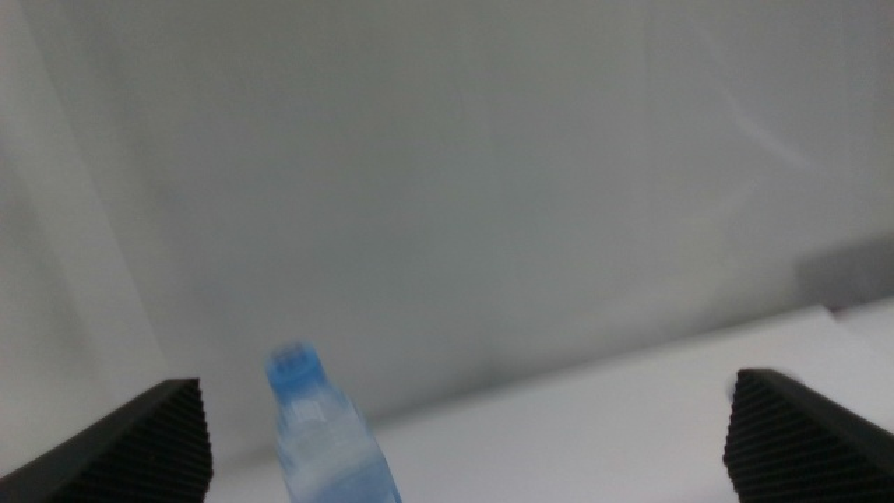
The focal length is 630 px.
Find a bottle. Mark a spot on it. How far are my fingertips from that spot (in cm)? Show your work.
Where the fingertips would meet: pixel (477, 425), depth ≈ 11.9 cm
Bottle: pixel (337, 472), depth ≈ 37.5 cm
Ahead = object depth − fingertip depth = 37.5 − 11.9 = 25.6 cm
Right of the fingertips ≈ -6.7 cm
Down from the fingertips ≈ 9.7 cm
Straight-line distance = √(ahead² + right² + down²) = √(25.6² + (-6.7)² + 9.7²) = 28.2 cm
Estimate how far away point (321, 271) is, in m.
0.57
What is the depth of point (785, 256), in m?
0.62
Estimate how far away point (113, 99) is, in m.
0.50
